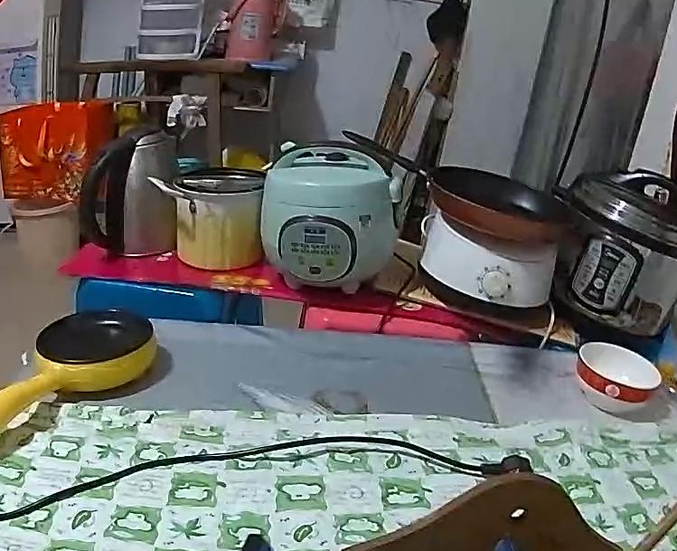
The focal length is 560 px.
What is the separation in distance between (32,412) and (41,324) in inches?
46.52

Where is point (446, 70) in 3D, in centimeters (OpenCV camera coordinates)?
(41.6, -85.7, 214.5)

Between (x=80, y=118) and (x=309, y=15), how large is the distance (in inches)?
37.14

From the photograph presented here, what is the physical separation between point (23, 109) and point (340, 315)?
1548 mm

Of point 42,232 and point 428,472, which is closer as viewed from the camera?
point 428,472

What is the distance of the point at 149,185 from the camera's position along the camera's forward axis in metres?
0.910

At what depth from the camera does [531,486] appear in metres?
0.206

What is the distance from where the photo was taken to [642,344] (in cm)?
84.3

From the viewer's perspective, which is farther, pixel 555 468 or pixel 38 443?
pixel 555 468

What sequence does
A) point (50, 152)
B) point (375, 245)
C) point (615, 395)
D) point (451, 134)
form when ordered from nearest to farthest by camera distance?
1. point (615, 395)
2. point (375, 245)
3. point (50, 152)
4. point (451, 134)

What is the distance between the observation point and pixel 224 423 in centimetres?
54.0

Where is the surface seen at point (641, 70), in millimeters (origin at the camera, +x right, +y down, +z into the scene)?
(1219, -942, 1998)

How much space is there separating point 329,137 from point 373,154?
1589 millimetres

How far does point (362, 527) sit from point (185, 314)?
56.0 centimetres

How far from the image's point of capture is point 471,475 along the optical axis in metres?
0.494

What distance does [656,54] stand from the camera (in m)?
1.973

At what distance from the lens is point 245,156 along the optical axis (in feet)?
6.610

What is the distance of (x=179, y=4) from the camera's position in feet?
5.920

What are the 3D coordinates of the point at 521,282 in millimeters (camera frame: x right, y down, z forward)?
(279, 4, 829)

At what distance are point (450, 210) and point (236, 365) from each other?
39.3cm

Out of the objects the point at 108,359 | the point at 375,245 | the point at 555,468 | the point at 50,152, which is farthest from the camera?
the point at 50,152

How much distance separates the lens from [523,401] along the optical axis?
65.0 cm
